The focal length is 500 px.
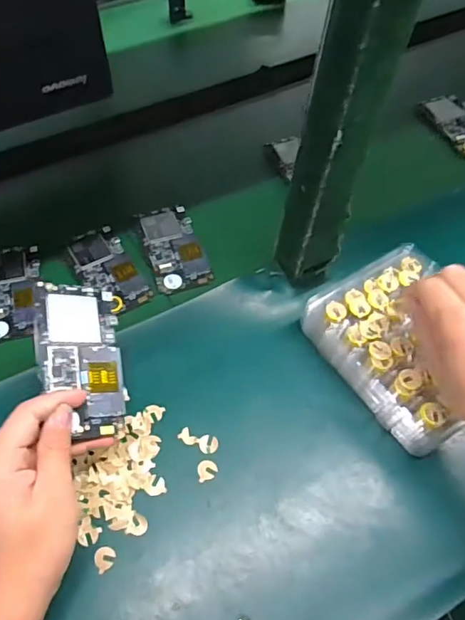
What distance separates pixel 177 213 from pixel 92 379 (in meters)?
0.290

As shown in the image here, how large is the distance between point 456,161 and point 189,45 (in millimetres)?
496

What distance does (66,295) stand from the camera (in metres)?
0.402

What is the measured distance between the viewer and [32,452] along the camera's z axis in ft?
1.115

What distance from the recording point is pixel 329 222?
18.70 inches

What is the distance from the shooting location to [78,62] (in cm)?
60.7

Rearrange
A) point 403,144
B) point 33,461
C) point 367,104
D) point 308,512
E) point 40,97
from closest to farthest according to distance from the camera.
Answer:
point 33,461 → point 367,104 → point 308,512 → point 40,97 → point 403,144

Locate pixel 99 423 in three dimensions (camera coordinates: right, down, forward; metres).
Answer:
(-0.105, 0.091, 0.383)

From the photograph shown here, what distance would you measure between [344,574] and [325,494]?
0.214ft

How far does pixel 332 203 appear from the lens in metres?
0.454

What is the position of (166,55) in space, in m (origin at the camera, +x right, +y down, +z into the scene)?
(-0.114, -0.429, 0.880)

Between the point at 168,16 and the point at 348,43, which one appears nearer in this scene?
the point at 348,43

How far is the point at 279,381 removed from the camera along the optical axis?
496mm

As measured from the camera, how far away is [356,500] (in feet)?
1.424

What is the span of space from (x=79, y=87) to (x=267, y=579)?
583 mm

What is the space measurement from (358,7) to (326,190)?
13.7cm

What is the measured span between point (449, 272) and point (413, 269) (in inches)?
3.98

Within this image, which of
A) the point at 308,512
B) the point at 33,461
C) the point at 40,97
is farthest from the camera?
the point at 40,97

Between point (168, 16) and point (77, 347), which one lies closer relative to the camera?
point (77, 347)

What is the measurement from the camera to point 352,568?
40.3 centimetres

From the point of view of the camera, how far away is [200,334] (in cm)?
50.7

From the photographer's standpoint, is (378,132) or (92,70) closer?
(92,70)

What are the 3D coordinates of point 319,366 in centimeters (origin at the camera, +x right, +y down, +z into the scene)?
(8.6, 5.9, 50.6)
